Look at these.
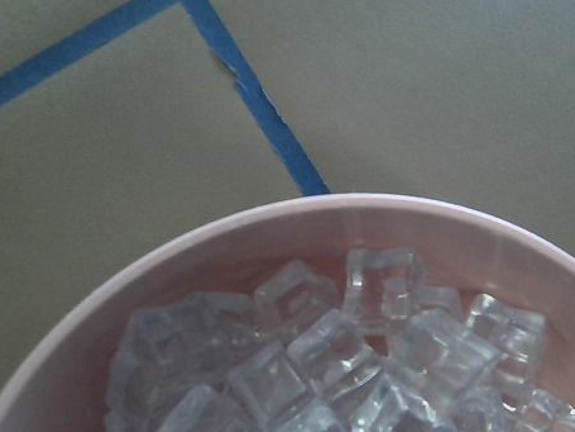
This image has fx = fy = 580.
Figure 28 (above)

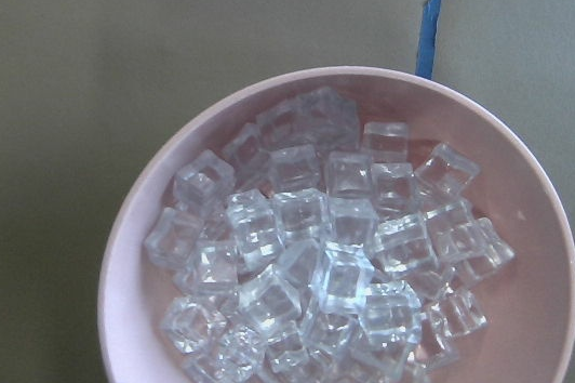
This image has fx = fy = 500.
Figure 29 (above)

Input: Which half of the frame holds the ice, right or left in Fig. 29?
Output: Left.
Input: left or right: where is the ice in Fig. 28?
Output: Right.
